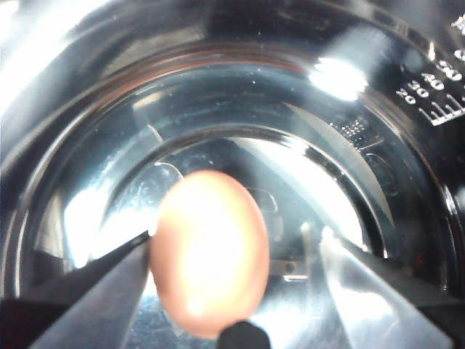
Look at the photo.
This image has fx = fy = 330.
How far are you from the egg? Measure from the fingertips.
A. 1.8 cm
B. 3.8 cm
B. 3.8 cm

